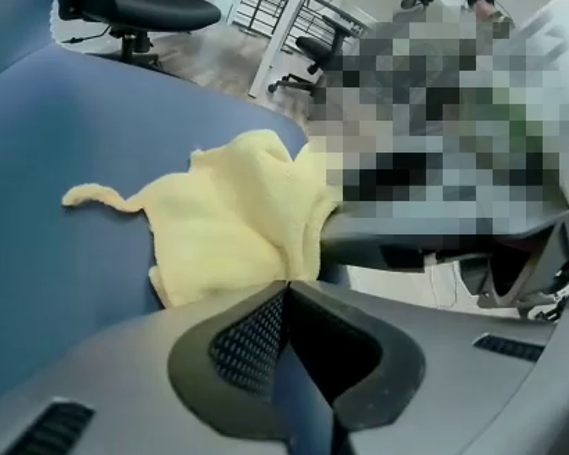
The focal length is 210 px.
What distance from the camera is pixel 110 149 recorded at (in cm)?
11.6

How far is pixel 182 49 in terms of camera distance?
3.548ft

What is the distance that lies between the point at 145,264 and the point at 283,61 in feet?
8.384

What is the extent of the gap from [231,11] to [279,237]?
3683mm

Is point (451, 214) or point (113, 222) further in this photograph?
point (113, 222)

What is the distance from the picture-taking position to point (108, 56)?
54.1 cm

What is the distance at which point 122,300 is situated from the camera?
8.8cm

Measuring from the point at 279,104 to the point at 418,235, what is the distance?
1.388 meters

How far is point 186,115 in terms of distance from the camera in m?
0.170

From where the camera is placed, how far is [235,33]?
1.807 m

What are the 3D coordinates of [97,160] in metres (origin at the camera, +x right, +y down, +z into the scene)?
(-0.127, -0.039, 0.108)

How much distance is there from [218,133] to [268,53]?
43.79 inches

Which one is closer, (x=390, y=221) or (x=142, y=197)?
(x=390, y=221)

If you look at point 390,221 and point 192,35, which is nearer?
point 390,221

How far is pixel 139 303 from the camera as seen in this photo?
0.304 ft

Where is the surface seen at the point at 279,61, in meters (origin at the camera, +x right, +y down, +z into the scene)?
(-0.052, -1.771, 1.796)

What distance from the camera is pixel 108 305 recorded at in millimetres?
84

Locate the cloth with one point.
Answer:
[233,224]
